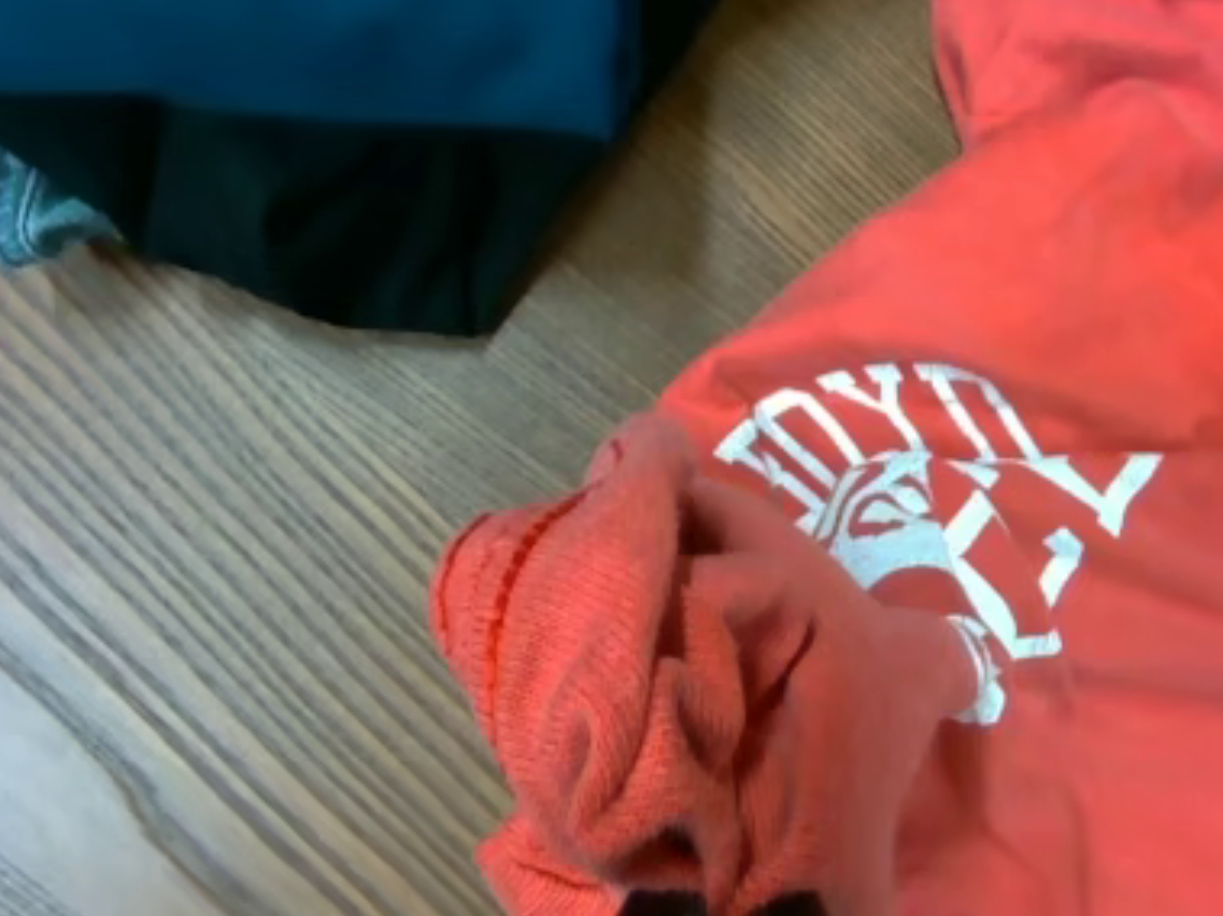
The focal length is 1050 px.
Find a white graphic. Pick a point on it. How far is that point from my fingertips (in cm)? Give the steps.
Where the fingertips would meet: pixel (722, 889), depth: about 9.5 cm
White graphic: pixel (895, 504), depth: about 29.0 cm
Ahead = object depth - fingertip depth = 29.0 - 9.5 = 19.5 cm
Right of the fingertips: about 4.6 cm
Down from the fingertips: about -3.8 cm
Straight-line distance = sqrt(ahead^2 + right^2 + down^2) = sqrt(19.5^2 + 4.6^2 + (-3.8)^2) = 20.4 cm
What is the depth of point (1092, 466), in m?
0.30
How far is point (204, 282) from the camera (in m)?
0.29
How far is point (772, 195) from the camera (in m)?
0.31
